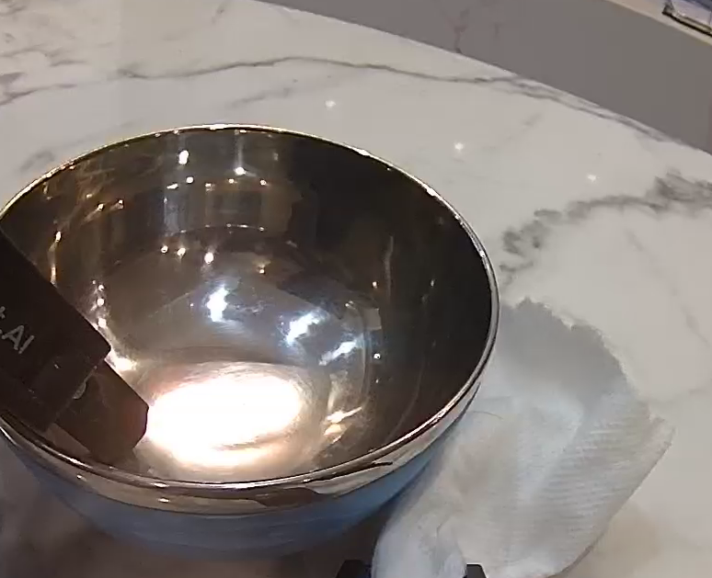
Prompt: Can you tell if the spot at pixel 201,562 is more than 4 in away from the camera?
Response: yes

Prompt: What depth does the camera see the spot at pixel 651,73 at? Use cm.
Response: 125.9 cm

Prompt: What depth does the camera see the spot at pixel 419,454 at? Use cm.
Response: 12.8 cm

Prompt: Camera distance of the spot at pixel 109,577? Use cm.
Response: 16.8 cm

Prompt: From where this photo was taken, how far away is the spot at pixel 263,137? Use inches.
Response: 7.7 in

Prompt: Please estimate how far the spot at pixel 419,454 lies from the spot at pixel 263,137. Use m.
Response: 0.108 m

